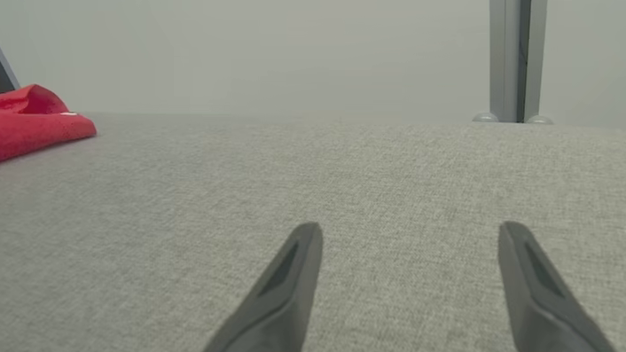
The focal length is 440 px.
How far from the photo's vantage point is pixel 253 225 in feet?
0.581

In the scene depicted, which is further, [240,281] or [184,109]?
[184,109]

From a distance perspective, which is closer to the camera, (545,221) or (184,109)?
(545,221)

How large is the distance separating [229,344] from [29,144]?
0.300 m

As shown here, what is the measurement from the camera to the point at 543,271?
0.078 m

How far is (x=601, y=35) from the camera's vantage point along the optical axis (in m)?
0.445

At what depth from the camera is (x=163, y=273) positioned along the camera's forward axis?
0.527 feet

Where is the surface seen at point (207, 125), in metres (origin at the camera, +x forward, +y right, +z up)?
(0.328, -0.071, 0.035)

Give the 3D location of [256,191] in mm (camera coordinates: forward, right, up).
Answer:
(205, -24, -7)

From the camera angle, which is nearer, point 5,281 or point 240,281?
point 240,281

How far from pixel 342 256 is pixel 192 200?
8.8cm

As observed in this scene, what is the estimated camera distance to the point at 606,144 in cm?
19.5

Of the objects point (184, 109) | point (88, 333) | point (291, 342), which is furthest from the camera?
point (184, 109)

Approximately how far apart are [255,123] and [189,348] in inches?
7.95

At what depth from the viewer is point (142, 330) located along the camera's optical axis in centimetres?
13.7

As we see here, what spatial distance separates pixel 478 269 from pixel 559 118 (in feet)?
1.554

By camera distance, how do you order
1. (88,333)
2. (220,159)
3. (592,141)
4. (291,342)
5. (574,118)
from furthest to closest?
(574,118) > (220,159) > (592,141) > (88,333) > (291,342)

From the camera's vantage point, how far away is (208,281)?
151 millimetres

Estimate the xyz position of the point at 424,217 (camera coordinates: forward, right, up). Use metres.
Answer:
(0.160, 0.042, -0.016)

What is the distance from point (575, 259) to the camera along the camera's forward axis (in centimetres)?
12.1

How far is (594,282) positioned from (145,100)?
85.9 cm

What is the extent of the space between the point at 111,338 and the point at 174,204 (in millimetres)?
79

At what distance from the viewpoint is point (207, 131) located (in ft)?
1.014
